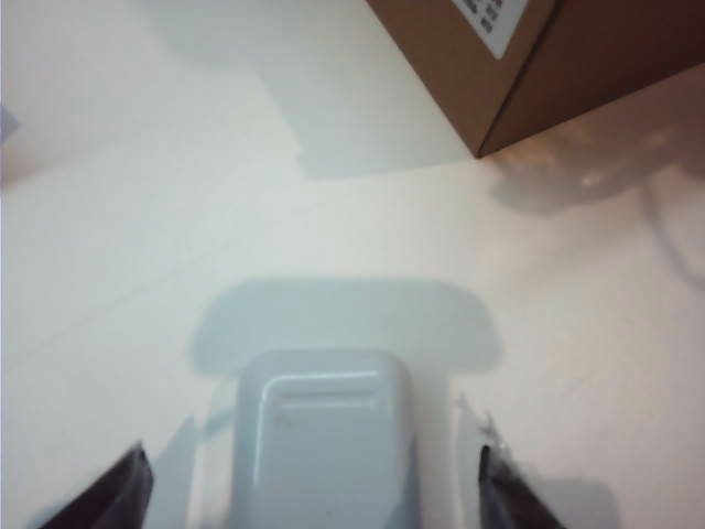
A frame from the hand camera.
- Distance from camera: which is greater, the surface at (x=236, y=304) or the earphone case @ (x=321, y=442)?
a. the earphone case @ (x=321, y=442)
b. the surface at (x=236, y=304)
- b. the surface at (x=236, y=304)
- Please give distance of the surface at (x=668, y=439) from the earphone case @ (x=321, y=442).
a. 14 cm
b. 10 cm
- b. 10 cm
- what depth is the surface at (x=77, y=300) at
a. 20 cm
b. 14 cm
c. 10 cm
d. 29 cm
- b. 14 cm
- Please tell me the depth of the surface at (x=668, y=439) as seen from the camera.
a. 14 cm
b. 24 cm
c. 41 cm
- a. 14 cm
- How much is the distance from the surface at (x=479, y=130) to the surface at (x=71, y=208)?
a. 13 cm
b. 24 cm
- a. 13 cm
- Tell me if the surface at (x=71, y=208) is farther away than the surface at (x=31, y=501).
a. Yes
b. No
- a. Yes
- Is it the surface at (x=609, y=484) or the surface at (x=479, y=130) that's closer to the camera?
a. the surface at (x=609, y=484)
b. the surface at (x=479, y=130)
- a. the surface at (x=609, y=484)
